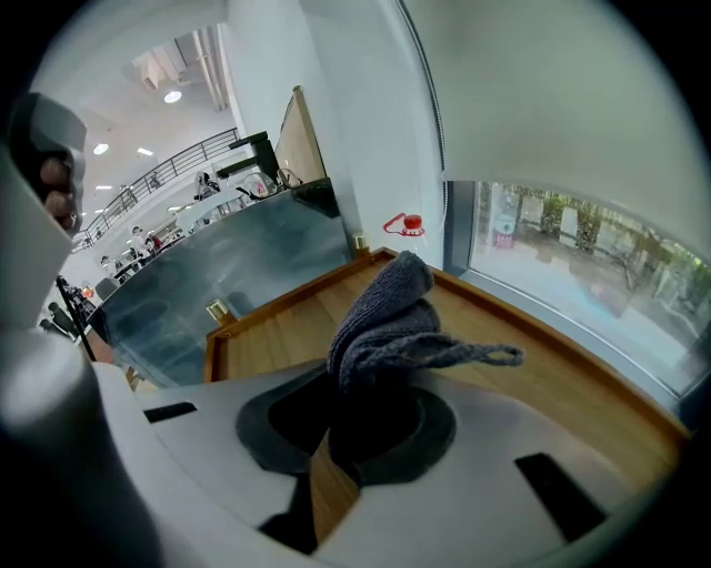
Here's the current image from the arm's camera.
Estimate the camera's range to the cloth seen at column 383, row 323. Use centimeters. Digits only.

8.6

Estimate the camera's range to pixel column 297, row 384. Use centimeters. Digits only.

6.8

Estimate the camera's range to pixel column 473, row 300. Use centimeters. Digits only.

16.1

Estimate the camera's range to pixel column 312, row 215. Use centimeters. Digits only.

24.0

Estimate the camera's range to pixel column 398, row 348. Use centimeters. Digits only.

7.7

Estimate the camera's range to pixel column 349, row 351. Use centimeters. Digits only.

8.3

